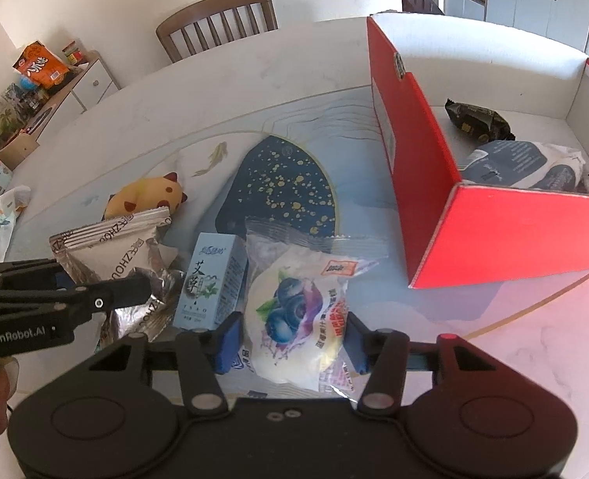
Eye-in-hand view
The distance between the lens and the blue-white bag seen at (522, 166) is 15cm.
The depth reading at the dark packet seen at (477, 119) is 19cm.
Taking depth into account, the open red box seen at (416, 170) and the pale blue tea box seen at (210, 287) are 13cm apart.
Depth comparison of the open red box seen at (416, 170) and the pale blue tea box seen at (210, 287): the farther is the pale blue tea box.
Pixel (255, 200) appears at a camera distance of 23cm.
